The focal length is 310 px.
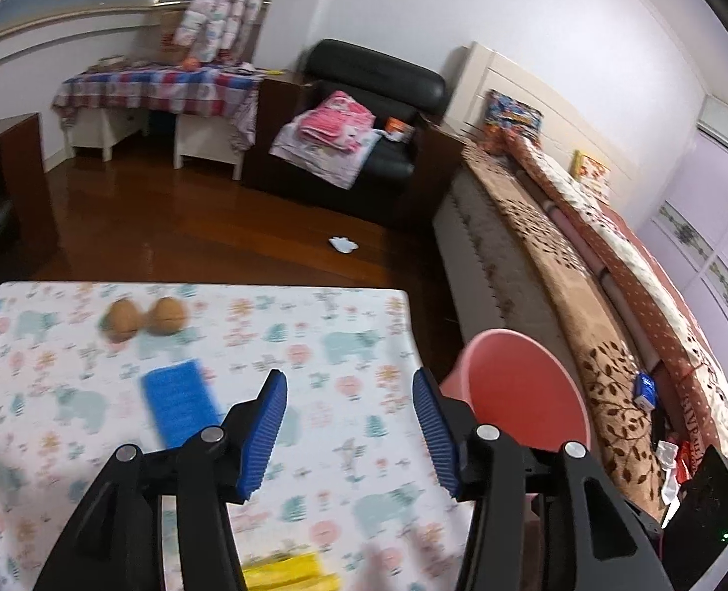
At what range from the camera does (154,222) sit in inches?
40.38

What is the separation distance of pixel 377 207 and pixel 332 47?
1.026m

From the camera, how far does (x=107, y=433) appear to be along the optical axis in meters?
0.166

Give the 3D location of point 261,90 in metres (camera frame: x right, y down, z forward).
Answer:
(-0.415, -0.859, 1.021)

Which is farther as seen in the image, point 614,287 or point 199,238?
point 199,238

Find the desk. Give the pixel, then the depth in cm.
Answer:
(206,358), 25.3 cm

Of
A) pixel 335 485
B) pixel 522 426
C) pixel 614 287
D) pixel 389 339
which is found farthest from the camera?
pixel 614 287

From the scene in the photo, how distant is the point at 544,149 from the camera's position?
1.628 metres

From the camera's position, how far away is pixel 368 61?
134.5cm

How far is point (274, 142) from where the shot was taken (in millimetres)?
1177

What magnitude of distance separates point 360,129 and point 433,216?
1.761 ft

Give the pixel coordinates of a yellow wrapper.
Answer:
[289, 577]

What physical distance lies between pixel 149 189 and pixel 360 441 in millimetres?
1496

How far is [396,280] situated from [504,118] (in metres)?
1.207

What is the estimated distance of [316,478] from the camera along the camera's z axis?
0.218 meters

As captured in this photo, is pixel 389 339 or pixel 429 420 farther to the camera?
pixel 389 339

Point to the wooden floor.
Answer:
(181, 220)

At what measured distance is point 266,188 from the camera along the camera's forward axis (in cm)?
134.7

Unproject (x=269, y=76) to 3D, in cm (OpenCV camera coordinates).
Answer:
(-40.5, -97.4, 106.0)

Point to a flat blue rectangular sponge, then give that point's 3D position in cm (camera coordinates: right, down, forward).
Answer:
(181, 400), at (-14.9, 8.6, 20.9)

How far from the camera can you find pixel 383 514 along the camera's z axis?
21.0 cm
